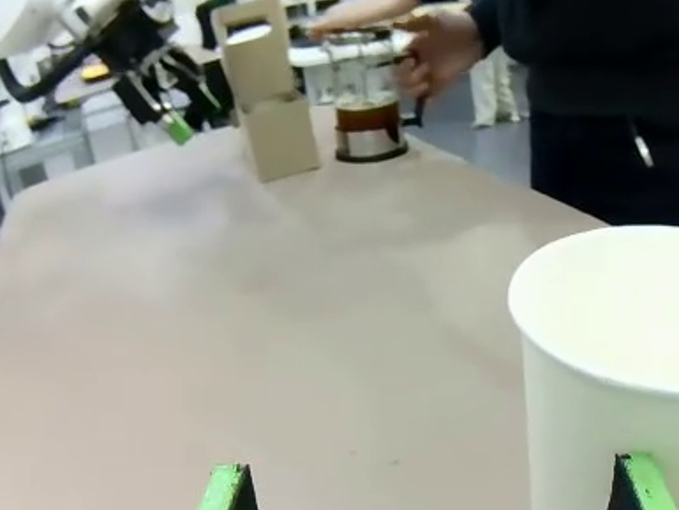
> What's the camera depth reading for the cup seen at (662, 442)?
approximately 0.128 meters
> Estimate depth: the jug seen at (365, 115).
approximately 0.822 meters
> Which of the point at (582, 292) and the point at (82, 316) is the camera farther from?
the point at (82, 316)
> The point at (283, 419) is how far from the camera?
approximately 0.390 meters
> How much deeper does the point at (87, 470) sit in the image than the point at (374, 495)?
approximately 0.052 meters
